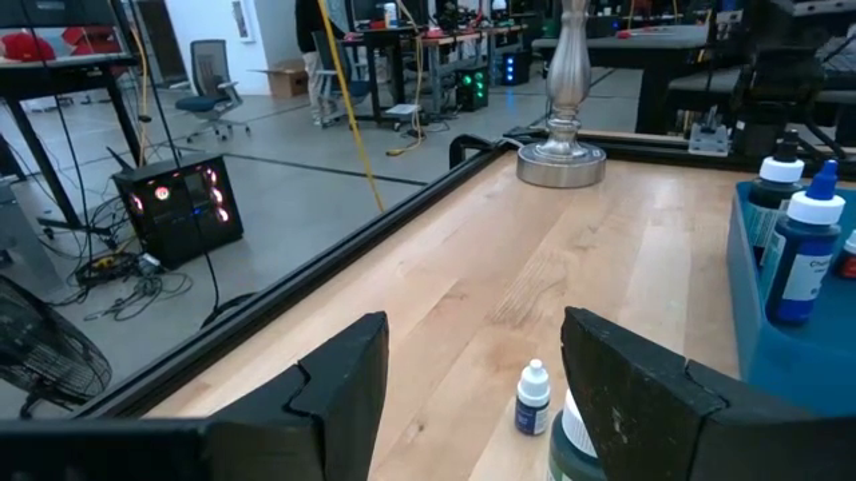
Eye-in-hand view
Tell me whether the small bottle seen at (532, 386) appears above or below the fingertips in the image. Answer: below
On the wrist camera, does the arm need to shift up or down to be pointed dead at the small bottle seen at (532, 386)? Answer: down
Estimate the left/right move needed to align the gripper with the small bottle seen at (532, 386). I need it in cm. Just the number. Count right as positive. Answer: 4.5
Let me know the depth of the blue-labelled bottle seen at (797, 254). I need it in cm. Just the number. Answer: 28.8
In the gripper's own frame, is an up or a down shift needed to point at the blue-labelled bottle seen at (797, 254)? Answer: down
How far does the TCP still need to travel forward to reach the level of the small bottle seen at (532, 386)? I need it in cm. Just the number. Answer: 9.8
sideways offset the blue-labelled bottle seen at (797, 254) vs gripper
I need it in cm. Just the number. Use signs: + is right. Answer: 23.5
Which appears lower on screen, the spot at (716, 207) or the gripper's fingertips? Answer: the gripper's fingertips
